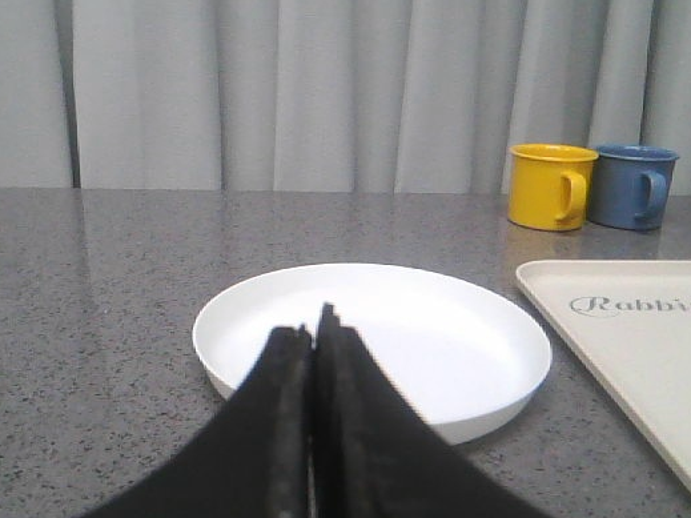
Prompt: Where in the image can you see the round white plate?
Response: x=449, y=334

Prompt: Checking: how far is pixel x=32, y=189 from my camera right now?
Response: 27.6 inches

